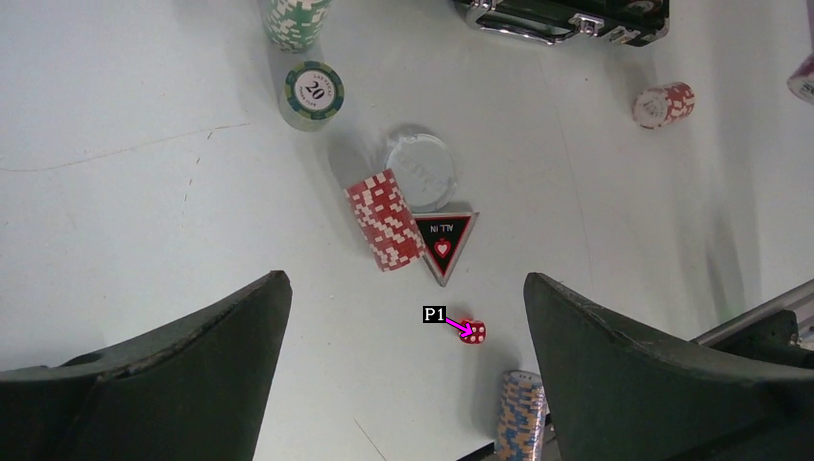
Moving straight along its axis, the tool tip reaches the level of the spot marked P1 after 73 mm.
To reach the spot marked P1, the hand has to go right.
